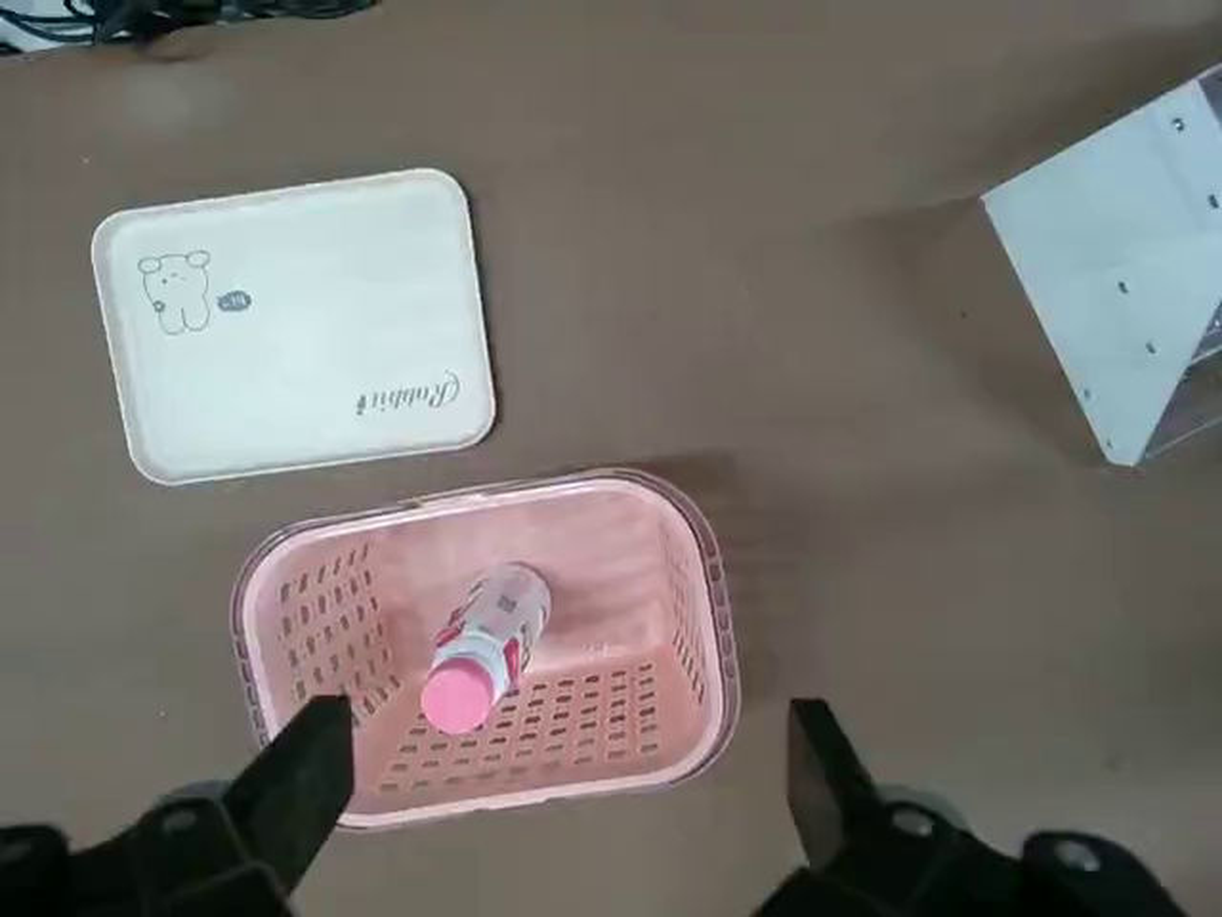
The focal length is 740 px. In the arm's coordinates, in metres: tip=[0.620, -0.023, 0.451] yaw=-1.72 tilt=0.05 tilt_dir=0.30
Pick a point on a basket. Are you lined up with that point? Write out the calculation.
Basket: at (711, 575)
Where the gripper would land: (625, 485)
Error right in the picture ≈ 0.055 m
Error up in the picture ≈ -0.035 m
Picture right, in the arm's axes = (cos(yaw), sin(yaw)) = (cos(-1.72), sin(-1.72)) = (-0.149, -0.989)
Picture up, in the arm's axes = (-sin(yaw), cos(yaw)) = (0.989, -0.149)
Move = error right * picture right + error up * picture up = 0.055 * (-0.149, -0.989) + (-0.035) * (0.989, -0.149) = (-0.043, -0.049) m
Goal = tip + move = (0.620, -0.023) + (-0.043, -0.049) = (0.577, -0.072) m
Distance to move = sqrt((-0.043)^2 + (-0.049)^2) = 0.065 m
Lined up (within 0.02 m)? 0.065 >= 0.02, so no
